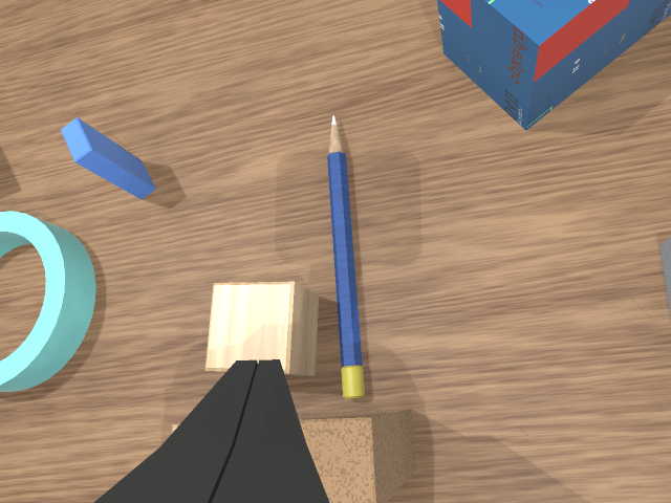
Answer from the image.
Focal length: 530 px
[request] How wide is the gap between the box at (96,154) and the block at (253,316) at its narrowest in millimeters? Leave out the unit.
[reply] 90
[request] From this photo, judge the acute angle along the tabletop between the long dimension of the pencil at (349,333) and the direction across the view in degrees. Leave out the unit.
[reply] 86
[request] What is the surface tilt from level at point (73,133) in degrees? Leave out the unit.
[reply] 0
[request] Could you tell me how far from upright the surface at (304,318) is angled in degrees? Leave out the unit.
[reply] 0
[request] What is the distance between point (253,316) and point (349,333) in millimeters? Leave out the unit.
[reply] 47
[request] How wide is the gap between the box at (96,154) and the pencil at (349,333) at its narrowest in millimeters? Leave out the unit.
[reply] 105
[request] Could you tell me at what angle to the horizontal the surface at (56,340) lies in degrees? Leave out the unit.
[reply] 90
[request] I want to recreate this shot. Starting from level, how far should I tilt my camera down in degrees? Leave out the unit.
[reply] 69
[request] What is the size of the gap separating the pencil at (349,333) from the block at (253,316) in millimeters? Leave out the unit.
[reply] 10
